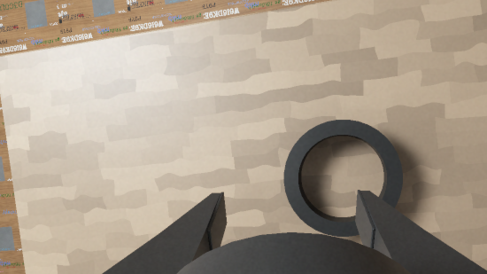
Which way is the spot at (443, 217) from the hand, and how far along each of the hand's axes?
right by 13.9 centimetres; down by 8.5 centimetres; forward by 13.2 centimetres
Right or left: which way to slide the gripper toward the roll of tape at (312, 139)?
right
does the spot at (388, 127) fall within 45 centimetres of gripper tips
Return a boolean.
true
What distance is the roll of tape from the camera at?
31.3 centimetres
The spot at (23, 192) sideways from the fingers: how far?
left by 28.8 centimetres
The spot at (23, 192) — how far ahead of the fingertips along the approach axis?
19.8 centimetres
